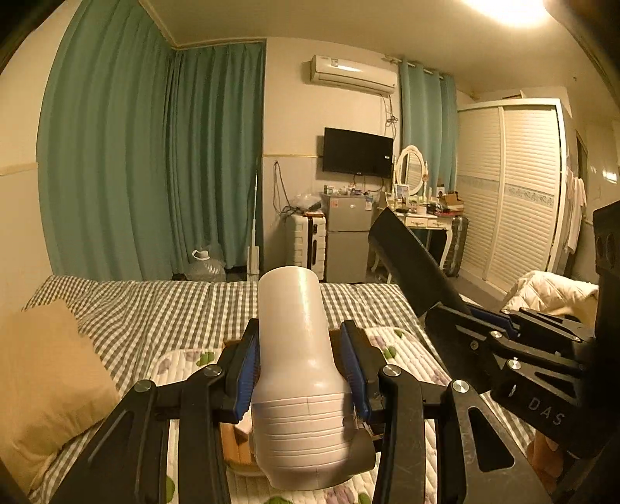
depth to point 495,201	1.77 m
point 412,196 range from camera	2.19 m
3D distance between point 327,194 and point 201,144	1.29 m
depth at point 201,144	1.91 m
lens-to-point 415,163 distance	2.12 m
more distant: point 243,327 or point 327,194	point 327,194
